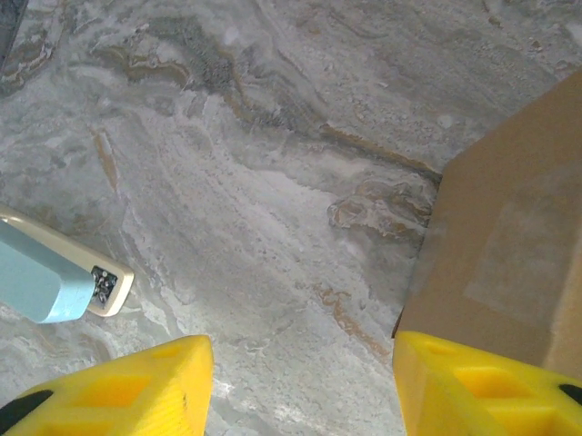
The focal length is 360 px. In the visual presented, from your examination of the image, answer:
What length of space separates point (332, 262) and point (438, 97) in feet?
0.474

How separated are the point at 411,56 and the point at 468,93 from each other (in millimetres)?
50

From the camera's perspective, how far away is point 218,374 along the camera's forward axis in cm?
26.6

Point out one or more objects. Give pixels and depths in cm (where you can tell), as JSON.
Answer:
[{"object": "table", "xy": [255, 182], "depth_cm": 27.2}, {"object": "express box", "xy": [509, 245]}]

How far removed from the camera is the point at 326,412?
0.257 meters

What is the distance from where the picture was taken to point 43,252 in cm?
23.6

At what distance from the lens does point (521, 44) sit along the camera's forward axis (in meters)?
0.258

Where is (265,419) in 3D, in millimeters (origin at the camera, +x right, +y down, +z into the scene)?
(-22, 148, 261)

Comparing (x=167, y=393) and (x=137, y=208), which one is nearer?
(x=167, y=393)

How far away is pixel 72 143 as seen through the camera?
0.289 metres

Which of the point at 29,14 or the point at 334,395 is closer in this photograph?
the point at 334,395

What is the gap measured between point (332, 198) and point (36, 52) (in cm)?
27.7

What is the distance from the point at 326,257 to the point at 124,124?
193 millimetres

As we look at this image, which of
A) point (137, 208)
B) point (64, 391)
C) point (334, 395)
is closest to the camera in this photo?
point (64, 391)

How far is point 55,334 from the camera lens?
0.281 m

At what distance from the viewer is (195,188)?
27.6cm

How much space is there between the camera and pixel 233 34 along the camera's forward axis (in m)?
0.281

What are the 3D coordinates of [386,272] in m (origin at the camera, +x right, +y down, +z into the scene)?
(0.066, 0.039, 0.258)
